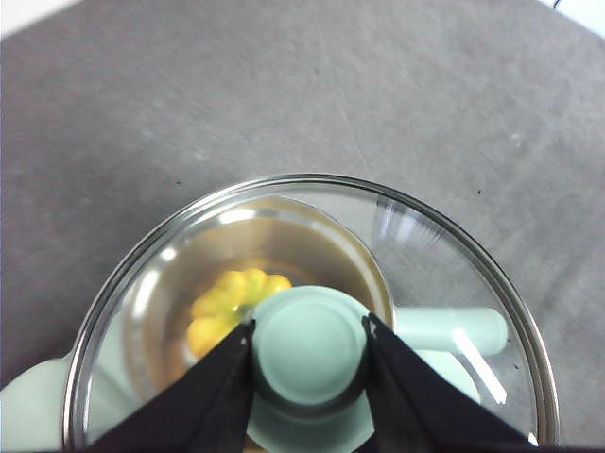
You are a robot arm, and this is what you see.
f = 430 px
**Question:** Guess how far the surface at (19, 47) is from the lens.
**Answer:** 0.492 m

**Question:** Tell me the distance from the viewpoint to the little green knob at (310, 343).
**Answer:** 0.105 m

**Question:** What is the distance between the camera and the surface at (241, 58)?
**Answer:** 0.520 m

